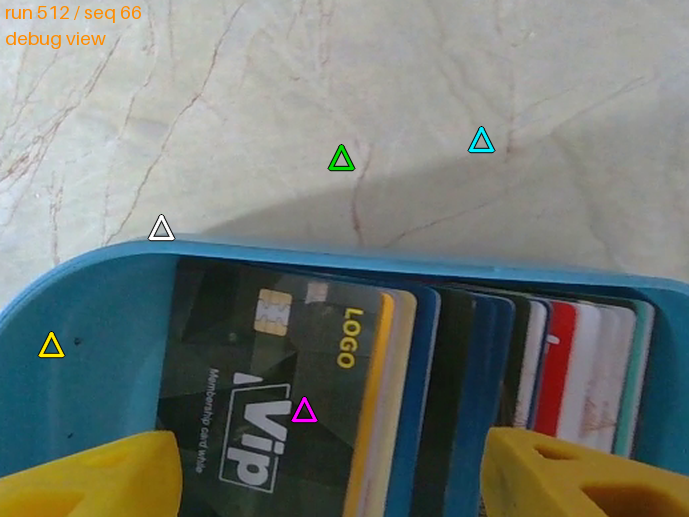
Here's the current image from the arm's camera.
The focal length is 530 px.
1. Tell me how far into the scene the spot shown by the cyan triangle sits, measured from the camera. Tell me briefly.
6.4 in, roughly.
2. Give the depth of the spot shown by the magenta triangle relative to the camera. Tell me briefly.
About 5.2 in.
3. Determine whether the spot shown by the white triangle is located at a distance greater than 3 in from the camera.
yes
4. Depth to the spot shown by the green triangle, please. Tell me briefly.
6.0 in, roughly.
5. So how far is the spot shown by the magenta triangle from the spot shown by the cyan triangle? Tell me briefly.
3.8 in or so.
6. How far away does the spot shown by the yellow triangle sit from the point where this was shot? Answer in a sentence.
The spot shown by the yellow triangle sits about 5.0 in away.
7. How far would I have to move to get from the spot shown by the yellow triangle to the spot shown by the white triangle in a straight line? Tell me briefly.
approx 1.6 in
